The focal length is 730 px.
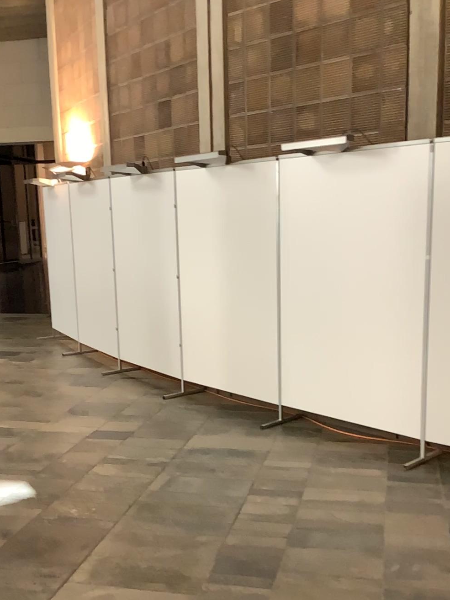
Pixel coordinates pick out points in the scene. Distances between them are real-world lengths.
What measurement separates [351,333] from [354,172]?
3.44 ft

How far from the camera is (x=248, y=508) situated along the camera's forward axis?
3865mm

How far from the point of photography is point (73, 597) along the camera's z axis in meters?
2.99

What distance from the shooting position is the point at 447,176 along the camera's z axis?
4.28 metres

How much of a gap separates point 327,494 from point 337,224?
1.80m

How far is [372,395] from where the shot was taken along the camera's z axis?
4.82 m

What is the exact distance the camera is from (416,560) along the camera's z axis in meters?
3.25

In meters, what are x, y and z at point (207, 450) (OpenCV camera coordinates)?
(-0.12, 1.00, 4.82)

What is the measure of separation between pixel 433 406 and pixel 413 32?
2319mm

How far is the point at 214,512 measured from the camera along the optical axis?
3833mm

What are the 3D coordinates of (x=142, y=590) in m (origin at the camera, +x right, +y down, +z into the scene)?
(-0.35, 1.24, 3.04)

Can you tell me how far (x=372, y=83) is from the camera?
4913mm

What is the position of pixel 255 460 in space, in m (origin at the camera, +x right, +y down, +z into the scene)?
(0.19, 1.02, 4.61)

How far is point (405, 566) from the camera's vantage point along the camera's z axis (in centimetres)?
319

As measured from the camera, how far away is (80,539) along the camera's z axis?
3.53 m
